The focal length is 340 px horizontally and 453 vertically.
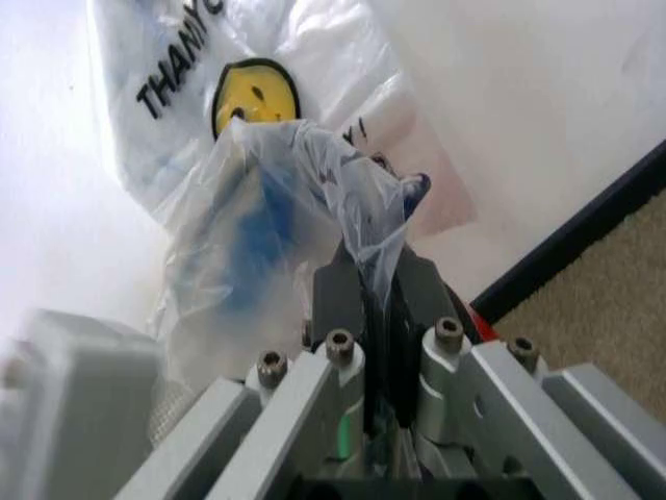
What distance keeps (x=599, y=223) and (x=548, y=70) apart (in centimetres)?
18.8

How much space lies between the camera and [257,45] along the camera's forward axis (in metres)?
0.296

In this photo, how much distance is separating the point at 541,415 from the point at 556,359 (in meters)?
0.457

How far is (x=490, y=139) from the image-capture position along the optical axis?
1.291 feet

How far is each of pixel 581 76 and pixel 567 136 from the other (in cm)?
5.1

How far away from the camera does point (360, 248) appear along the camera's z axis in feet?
0.389

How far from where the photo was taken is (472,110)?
37.9 centimetres

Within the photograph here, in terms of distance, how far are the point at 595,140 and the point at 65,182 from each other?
62.9 centimetres

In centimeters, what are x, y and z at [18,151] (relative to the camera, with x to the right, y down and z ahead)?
(-34.6, -8.4, 37.4)

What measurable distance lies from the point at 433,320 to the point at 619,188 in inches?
18.89

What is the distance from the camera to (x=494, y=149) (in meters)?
0.400

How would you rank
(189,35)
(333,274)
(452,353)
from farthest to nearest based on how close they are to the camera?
(189,35) > (333,274) > (452,353)

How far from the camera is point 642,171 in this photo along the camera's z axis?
1.356 feet

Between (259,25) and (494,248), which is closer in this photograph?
(259,25)

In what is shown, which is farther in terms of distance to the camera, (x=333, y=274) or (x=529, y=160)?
(x=529, y=160)

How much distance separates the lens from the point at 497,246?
0.460m

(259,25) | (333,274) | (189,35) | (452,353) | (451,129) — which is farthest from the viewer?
(451,129)

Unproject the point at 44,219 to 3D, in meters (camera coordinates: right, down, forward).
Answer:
(-0.348, -0.030, 0.410)

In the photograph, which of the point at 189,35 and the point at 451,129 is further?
the point at 451,129

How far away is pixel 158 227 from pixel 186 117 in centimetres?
12.2

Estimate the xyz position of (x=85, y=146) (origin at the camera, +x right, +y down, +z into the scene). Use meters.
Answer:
(-0.271, -0.089, 0.376)

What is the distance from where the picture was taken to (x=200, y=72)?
1.143ft

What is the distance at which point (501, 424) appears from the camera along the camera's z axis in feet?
0.225
